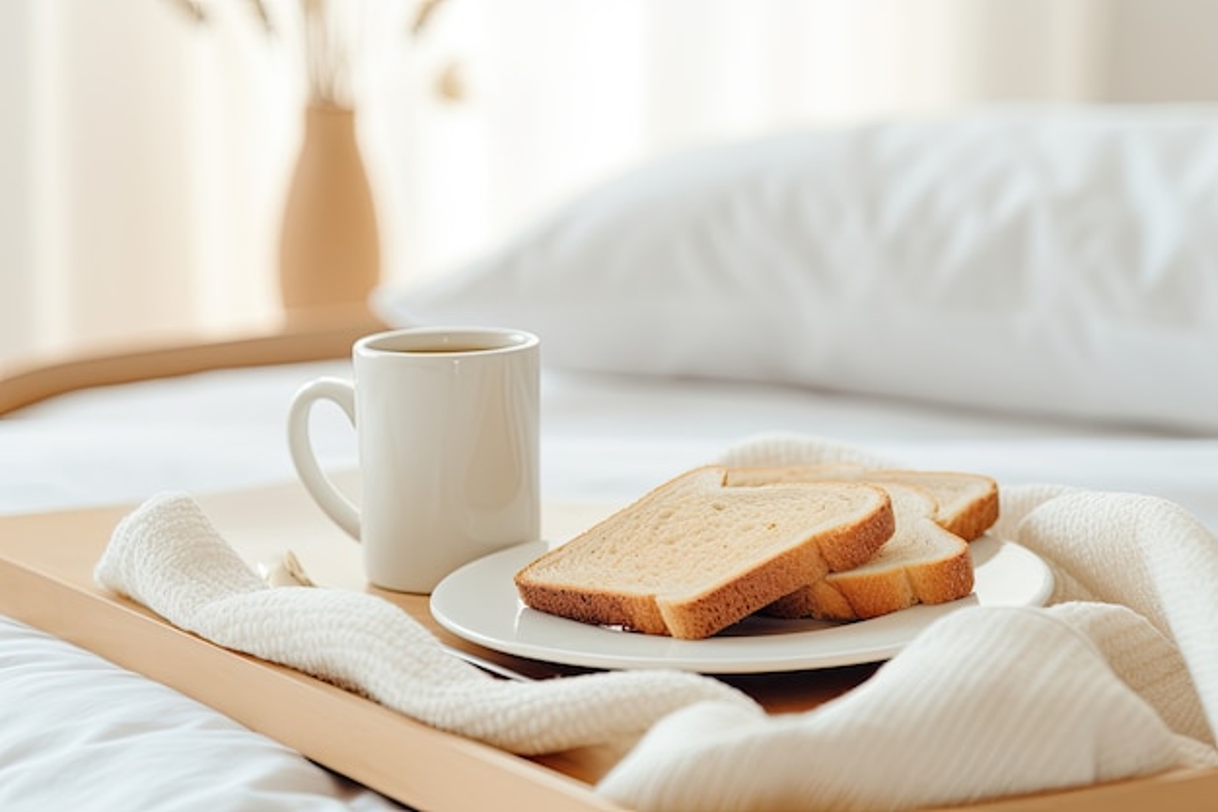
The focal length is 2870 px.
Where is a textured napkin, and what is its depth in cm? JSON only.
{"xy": [374, 641], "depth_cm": 97.9}
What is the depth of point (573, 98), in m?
3.202
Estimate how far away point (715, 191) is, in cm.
196.9
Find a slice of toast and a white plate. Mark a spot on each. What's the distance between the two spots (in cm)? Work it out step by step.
Slice of toast: at (707, 552), depth ≈ 105.9 cm
White plate: at (724, 653), depth ≈ 98.5 cm
Difference in the image plane ≈ 3.1 cm
Depth difference = 105.9 − 98.5 = 7.4 cm
Distance = √(difference in the image plane² + depth difference²) = √(3.1² + 7.4²) = 8.0 cm
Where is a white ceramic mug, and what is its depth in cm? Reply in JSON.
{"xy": [432, 448], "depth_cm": 114.5}
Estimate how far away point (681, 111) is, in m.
3.318
